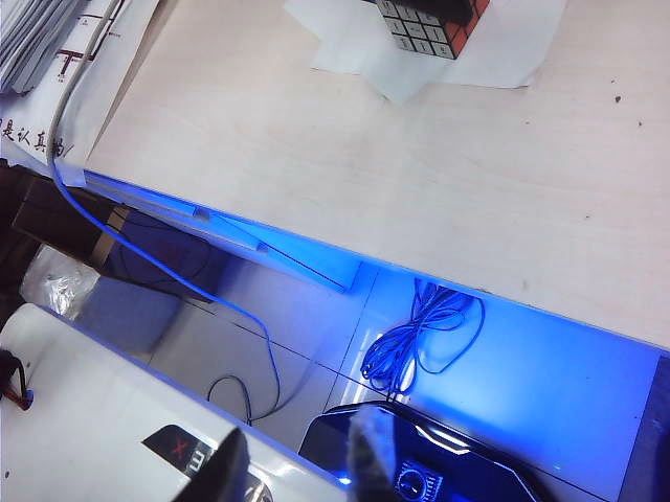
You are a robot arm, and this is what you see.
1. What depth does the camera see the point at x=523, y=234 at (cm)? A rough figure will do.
31 cm
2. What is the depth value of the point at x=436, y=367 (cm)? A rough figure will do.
108 cm
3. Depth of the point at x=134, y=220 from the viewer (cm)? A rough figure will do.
120 cm
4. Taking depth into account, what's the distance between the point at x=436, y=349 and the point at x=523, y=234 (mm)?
824 mm
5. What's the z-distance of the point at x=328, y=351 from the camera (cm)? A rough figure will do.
125 cm
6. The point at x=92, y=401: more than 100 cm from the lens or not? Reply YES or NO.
NO
